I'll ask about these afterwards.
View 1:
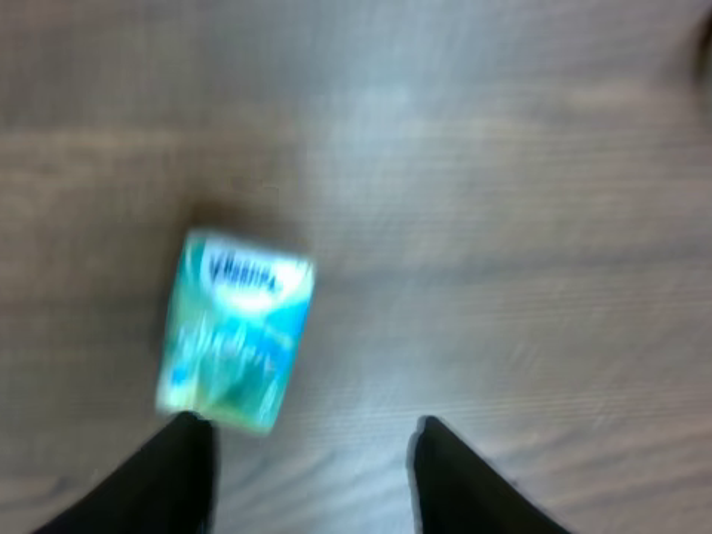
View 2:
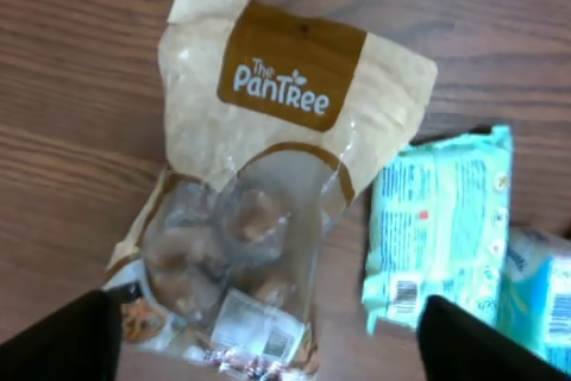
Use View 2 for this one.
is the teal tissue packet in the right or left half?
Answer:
right
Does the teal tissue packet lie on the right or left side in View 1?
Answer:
left
